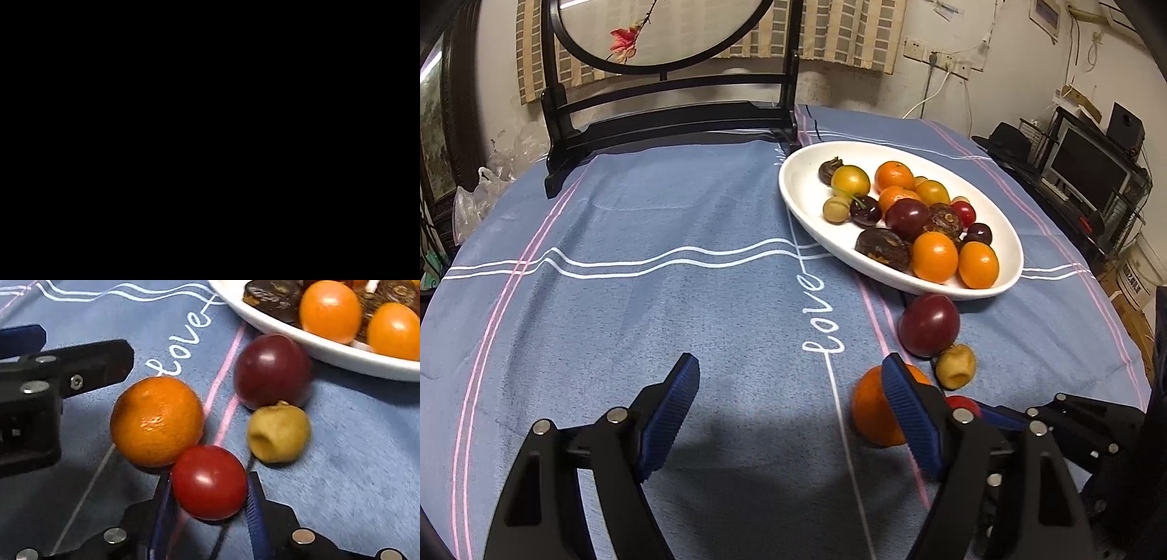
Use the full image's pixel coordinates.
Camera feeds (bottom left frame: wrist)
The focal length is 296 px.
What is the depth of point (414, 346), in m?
0.12
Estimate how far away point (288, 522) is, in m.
0.09
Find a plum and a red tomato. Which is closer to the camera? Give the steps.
Plum: pixel (273, 370), depth ~ 13.0 cm
Red tomato: pixel (209, 482), depth ~ 10.7 cm
Compare the depths: 10.7 < 13.0
Closer to the camera: red tomato
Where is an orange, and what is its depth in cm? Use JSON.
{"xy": [156, 420], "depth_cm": 12.0}
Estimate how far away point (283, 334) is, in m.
0.14
